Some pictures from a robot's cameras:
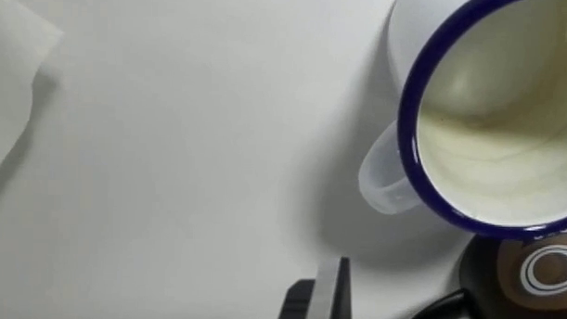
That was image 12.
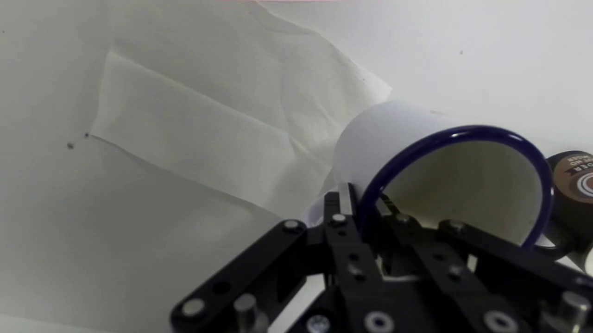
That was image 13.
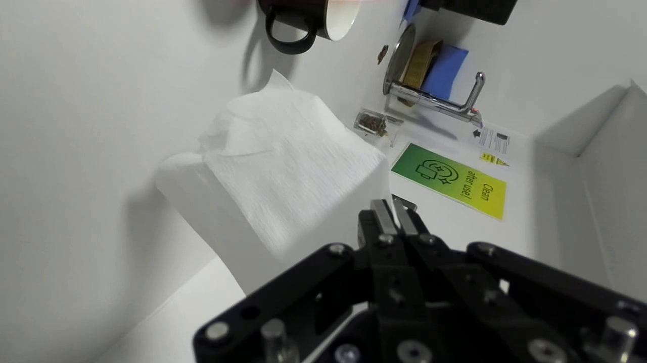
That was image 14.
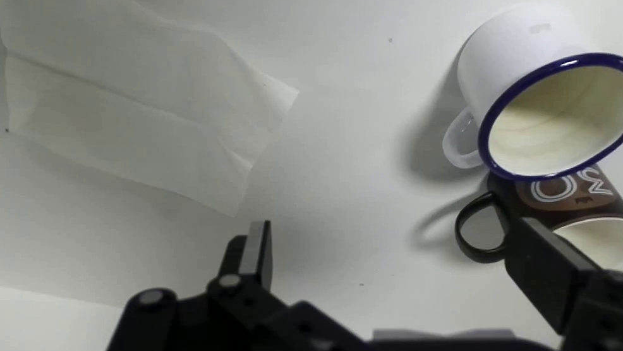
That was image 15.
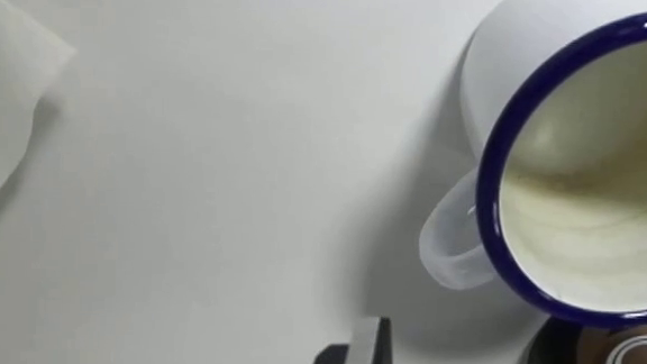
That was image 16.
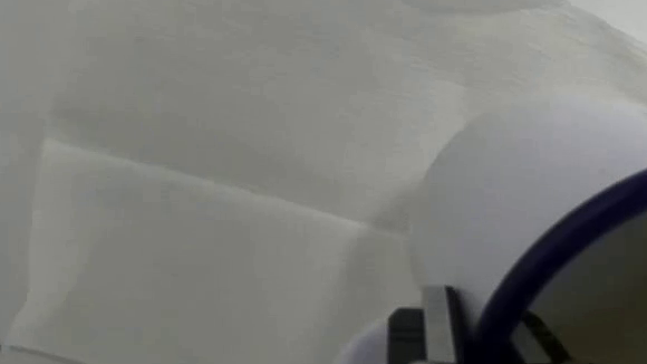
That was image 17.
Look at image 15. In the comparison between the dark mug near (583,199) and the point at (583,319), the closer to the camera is the point at (583,319).
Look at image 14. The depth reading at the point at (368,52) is 30.8 inches.
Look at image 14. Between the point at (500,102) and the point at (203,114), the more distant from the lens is the point at (500,102).
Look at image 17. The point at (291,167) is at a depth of 9.3 inches.
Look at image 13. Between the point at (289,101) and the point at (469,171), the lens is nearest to the point at (469,171).
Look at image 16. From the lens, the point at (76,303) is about 12.1 inches away.
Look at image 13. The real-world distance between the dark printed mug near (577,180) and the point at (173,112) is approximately 14.2 inches.
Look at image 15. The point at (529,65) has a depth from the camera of 9.5 inches.
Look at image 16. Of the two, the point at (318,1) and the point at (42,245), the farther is the point at (42,245).
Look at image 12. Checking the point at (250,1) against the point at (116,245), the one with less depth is the point at (250,1).
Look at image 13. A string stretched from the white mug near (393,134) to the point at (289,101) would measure 4.9 inches.
